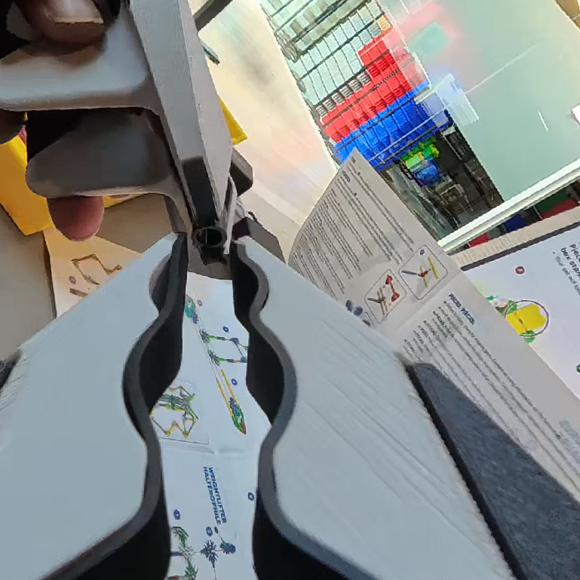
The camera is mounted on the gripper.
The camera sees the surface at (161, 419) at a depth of 45 centimetres.
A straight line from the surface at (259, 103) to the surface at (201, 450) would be 399 centimetres long.
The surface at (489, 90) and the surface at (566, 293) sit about 478 centimetres from each other.
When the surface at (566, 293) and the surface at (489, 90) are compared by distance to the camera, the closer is the surface at (566, 293).
